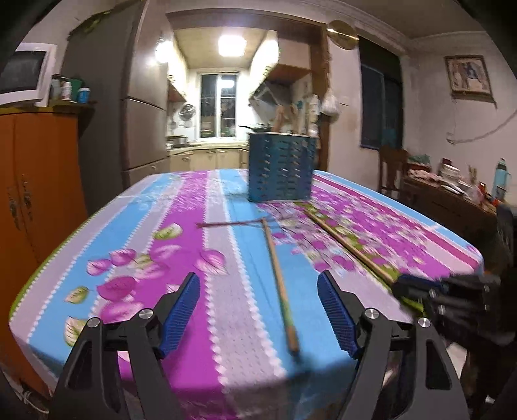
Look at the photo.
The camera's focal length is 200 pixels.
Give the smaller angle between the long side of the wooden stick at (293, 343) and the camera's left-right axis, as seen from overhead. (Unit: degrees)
About 78°.
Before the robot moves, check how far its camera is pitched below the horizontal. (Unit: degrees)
About 21°.
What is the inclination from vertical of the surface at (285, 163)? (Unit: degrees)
About 2°.
